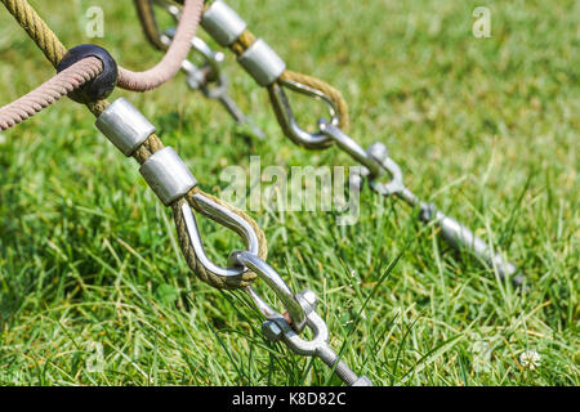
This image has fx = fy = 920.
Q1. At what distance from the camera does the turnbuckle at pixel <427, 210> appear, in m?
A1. 0.911

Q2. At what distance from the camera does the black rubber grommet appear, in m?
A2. 0.679

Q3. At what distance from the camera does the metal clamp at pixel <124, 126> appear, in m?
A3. 0.685

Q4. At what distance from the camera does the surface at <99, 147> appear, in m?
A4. 1.149

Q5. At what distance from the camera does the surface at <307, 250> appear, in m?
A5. 0.918

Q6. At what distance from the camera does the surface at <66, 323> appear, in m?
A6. 0.875

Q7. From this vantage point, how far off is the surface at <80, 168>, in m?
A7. 1.098

